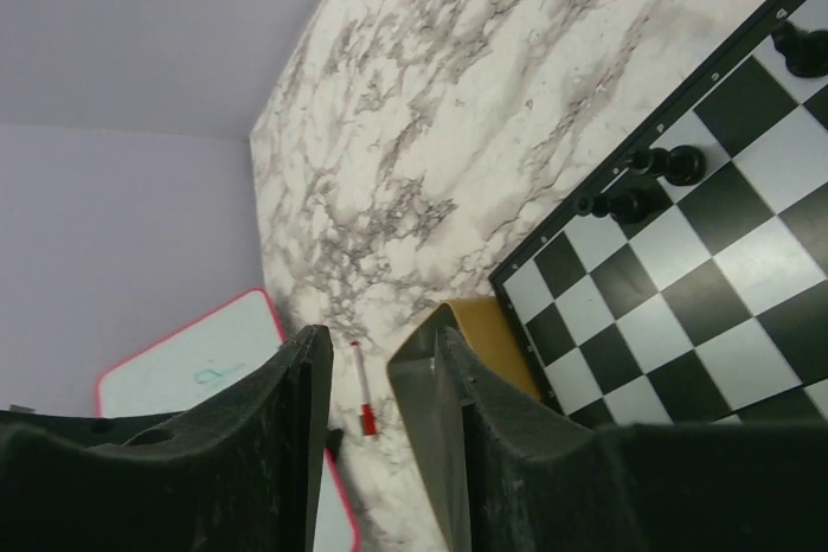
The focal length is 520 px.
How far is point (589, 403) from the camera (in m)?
0.301
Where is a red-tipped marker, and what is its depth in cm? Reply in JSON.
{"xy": [357, 347], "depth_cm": 59.2}
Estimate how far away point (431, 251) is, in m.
0.460
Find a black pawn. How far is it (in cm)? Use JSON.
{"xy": [809, 49], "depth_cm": 19.2}
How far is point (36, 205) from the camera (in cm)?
79.8
